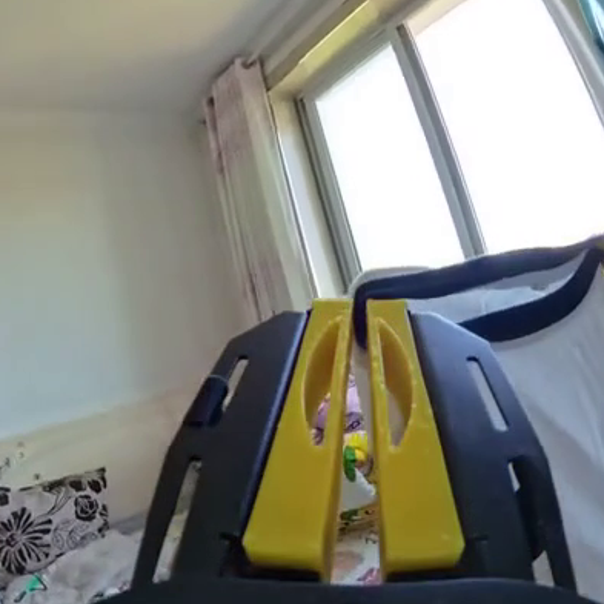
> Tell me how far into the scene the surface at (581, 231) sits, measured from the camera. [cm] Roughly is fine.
152 centimetres
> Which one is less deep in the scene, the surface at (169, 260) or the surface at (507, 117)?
The surface at (507, 117)
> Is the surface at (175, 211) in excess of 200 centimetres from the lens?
Yes
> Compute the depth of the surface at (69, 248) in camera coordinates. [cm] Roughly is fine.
261 centimetres
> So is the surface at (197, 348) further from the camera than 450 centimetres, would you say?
No
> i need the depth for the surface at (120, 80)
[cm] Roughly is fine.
261 centimetres
